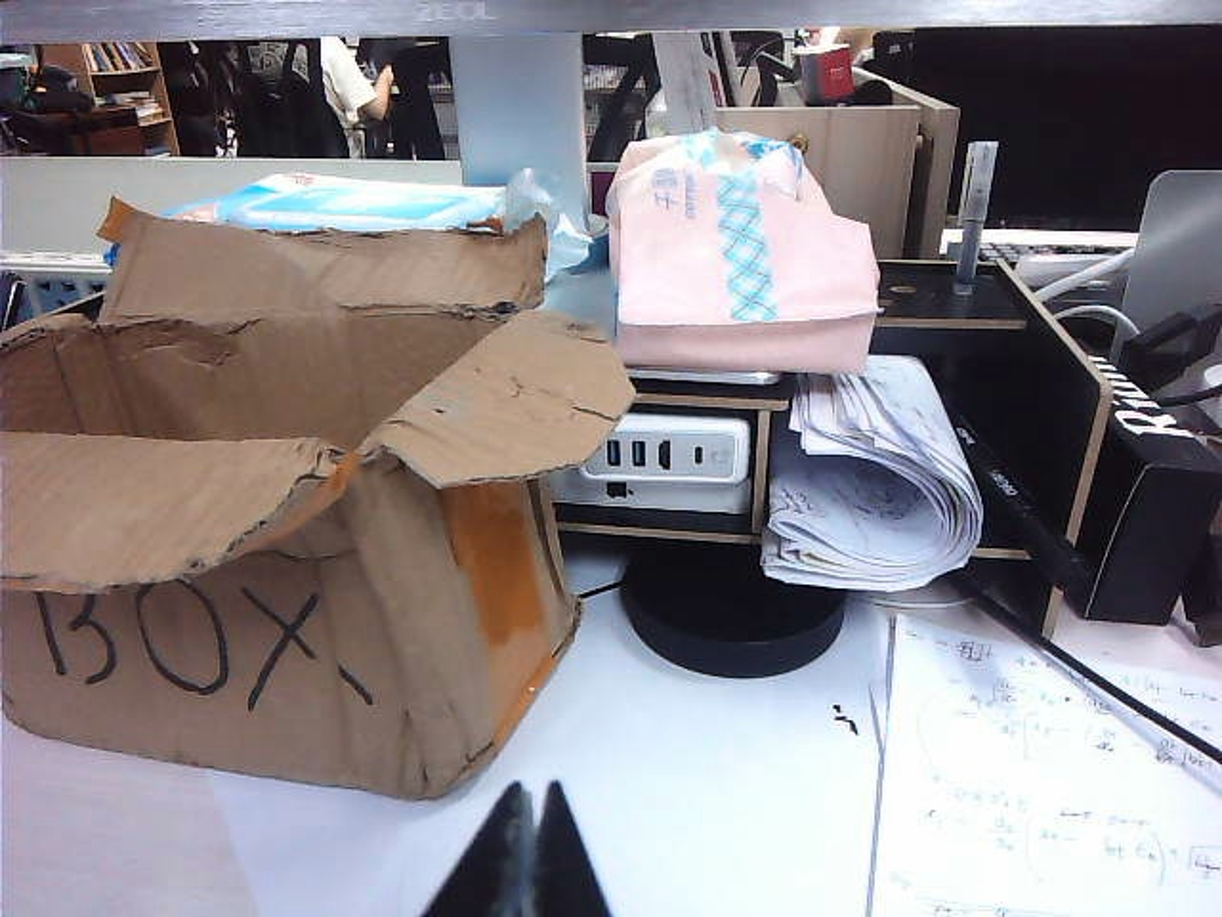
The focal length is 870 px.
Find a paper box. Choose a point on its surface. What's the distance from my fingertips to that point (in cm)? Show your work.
Where the fingertips would meet: pixel (540, 794), depth ~ 9.6 cm
Paper box: pixel (298, 583), depth ~ 27.5 cm
Ahead = object depth - fingertip depth = 27.5 - 9.6 = 17.9 cm
Right of the fingertips ~ -9.3 cm
Down from the fingertips ~ 0.3 cm
Total distance = sqrt(ahead**2 + right**2 + down**2) = sqrt(17.9**2 + (-9.3)**2 + 0.3**2) = 20.2 cm
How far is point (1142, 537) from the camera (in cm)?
37.5
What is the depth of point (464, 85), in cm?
47.7
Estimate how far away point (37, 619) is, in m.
0.313
